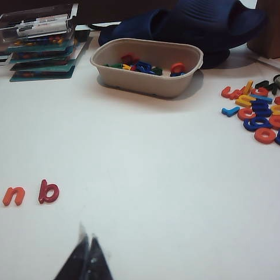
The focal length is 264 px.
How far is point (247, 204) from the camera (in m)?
0.286
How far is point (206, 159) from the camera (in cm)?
33.8
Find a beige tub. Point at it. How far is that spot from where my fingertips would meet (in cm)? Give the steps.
Where the fingertips would meet: pixel (89, 242), depth ~ 9.6 cm
Beige tub: pixel (148, 78), depth ~ 41.9 cm
Forward = object depth - fingertip depth = 41.9 - 9.6 = 32.3 cm
Right of the fingertips ~ 6.4 cm
Down from the fingertips ~ -13.2 cm
Total distance = sqrt(forward**2 + right**2 + down**2) = sqrt(32.3**2 + 6.4**2 + (-13.2)**2) = 35.5 cm
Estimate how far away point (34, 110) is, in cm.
46.3
